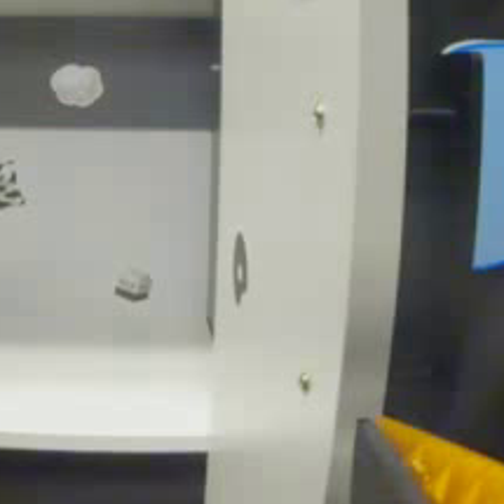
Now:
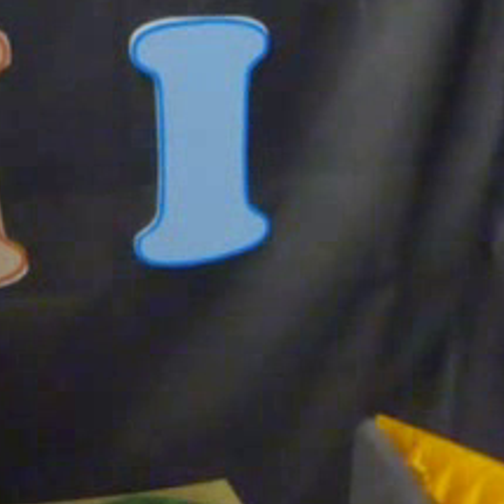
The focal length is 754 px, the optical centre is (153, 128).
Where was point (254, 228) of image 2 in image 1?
out of view
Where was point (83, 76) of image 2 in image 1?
hidden
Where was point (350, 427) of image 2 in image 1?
out of view
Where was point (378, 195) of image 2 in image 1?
out of view
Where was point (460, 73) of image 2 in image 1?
out of view
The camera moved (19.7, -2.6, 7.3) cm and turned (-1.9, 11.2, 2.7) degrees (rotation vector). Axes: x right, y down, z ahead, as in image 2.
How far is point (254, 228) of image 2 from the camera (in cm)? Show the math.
Same point in image 1: out of view, so can't triangulate
Depth by eye ≈ 94.1 cm
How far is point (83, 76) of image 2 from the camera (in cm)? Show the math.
Same point in image 1: hidden, so can't triangulate
Depth by eye ≈ 85.1 cm
